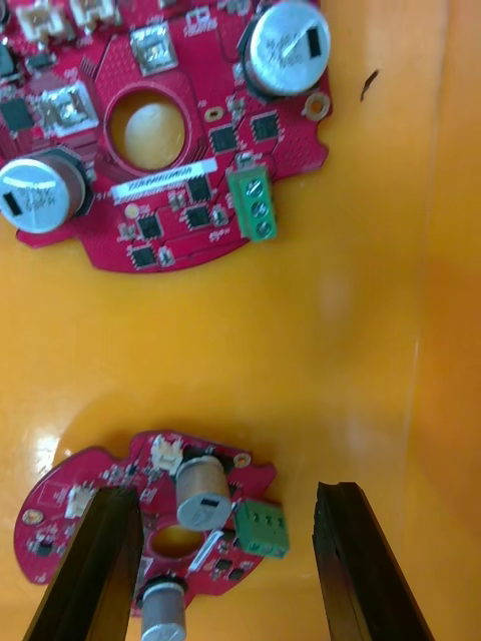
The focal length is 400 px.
I need the actual distance from the spot at x=367, y=517 to the spot at x=280, y=611, not the on-screen one. No need to be exact.
108 mm
Where along the depth axis is the spot at x=280, y=611, counting from the camera? No need to be exact.
162 mm
Check whether the distance from the camera to the spot at x=220, y=288 exceeds 80 mm. Reply YES or NO.
YES
Which is more close to camera, the spot at x=388, y=380 or the spot at x=367, y=517?
the spot at x=367, y=517
Kindly provide the distance between the spot at x=388, y=380 and the spot at x=250, y=117. No need to be exact.
92 mm
What's the distance to the spot at x=274, y=227 from the camera position? No need to be exact.
96 mm
What's the distance to the spot at x=121, y=153 from the camera position? No need to be exact.
101 mm
Based on this photo, what's the distance between the spot at x=274, y=227 and the spot at x=220, y=288? No need to be exact.
29 mm
